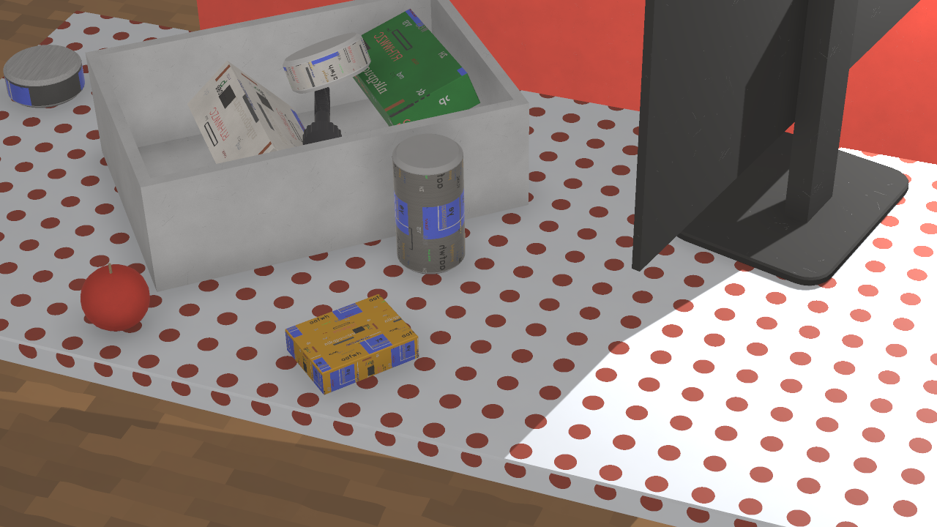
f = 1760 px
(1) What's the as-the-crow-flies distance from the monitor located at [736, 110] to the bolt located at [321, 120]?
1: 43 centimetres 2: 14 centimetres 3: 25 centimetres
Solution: 1
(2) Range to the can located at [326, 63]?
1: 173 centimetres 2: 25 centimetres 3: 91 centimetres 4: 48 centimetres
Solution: 1
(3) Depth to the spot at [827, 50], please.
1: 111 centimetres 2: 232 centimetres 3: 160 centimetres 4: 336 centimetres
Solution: 3
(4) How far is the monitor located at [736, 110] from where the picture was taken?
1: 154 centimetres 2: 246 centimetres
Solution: 1
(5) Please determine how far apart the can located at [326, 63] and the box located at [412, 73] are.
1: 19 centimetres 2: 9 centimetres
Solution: 2
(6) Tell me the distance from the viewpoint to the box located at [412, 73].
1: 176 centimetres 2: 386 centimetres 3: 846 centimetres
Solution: 1
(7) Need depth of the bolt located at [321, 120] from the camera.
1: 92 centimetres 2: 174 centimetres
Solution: 2
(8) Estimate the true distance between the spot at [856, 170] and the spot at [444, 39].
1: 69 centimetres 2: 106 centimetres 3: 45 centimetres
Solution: 3
